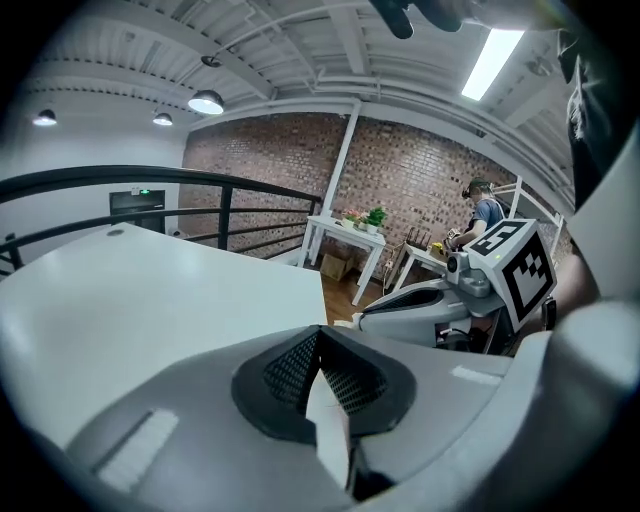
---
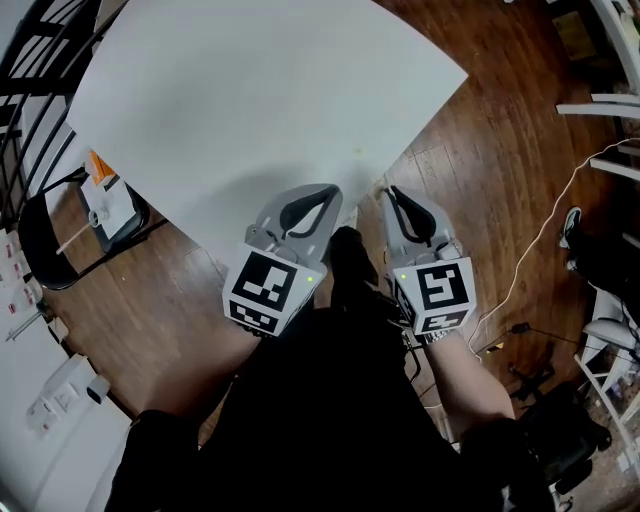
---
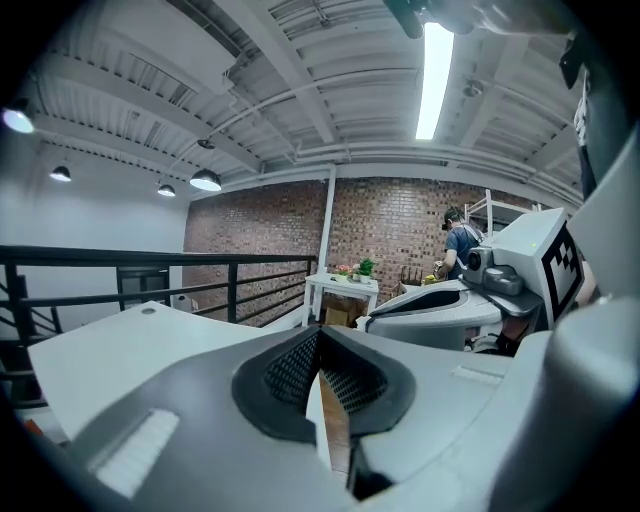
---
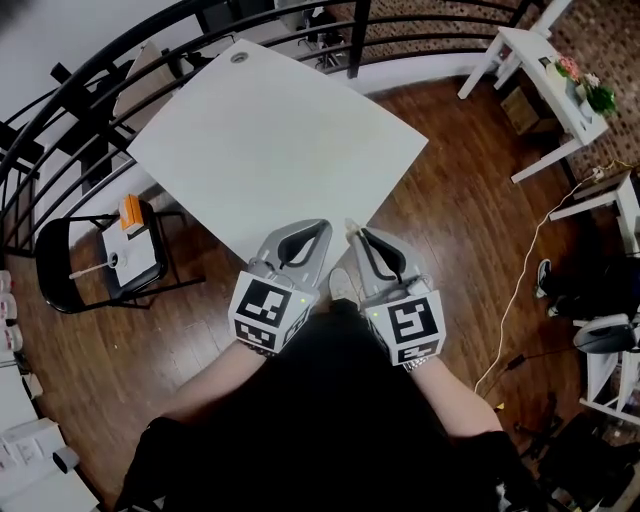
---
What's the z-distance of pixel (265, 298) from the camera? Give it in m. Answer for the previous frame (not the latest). It's about 3.00 m away.
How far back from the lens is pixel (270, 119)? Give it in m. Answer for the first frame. 2.24 m.
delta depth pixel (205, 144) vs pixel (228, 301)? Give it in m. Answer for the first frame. 2.73 m farther.
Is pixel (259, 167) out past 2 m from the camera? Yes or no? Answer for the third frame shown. yes
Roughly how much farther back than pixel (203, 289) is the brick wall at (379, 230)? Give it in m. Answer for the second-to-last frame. Depth difference is 1.36 m.
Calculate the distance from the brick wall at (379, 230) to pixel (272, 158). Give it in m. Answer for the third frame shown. That's roughly 2.74 m.
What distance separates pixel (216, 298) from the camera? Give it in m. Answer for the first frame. Approximately 0.25 m.
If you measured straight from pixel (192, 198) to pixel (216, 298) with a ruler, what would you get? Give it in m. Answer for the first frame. Around 5.29 m, point to point.
